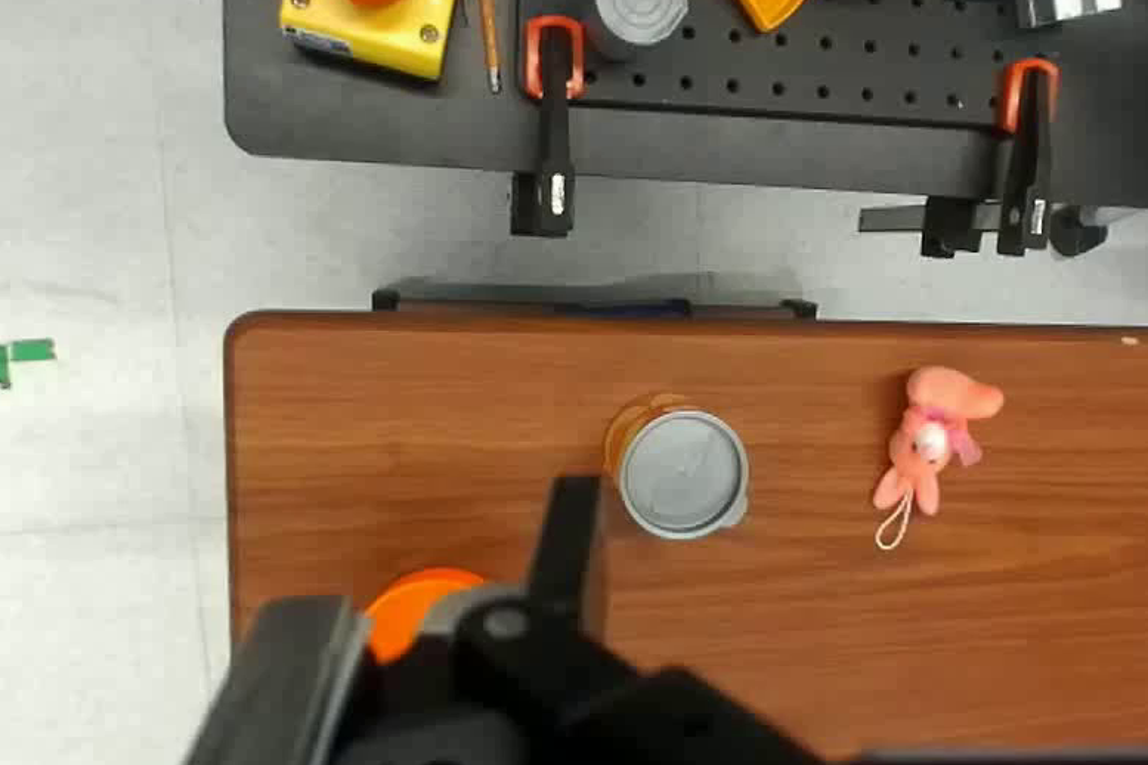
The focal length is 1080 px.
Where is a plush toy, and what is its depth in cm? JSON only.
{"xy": [947, 396], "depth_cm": 60.0}
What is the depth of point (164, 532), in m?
1.187
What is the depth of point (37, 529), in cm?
115.2
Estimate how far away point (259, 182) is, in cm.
115.2
